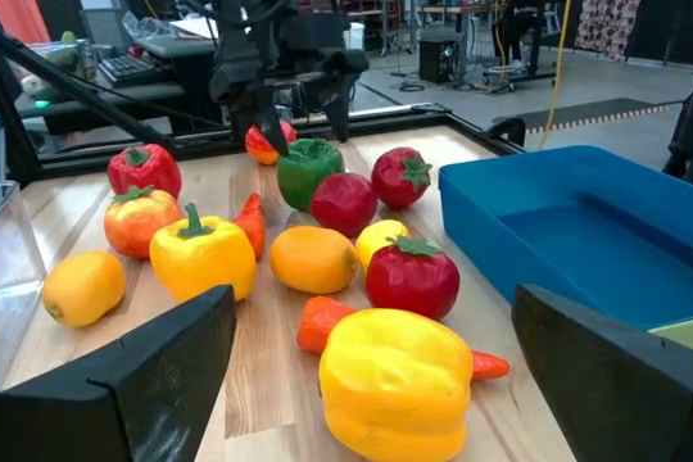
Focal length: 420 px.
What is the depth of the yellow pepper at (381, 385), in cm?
21.7
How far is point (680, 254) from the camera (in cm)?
36.6
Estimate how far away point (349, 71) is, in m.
0.47
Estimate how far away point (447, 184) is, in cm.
40.3
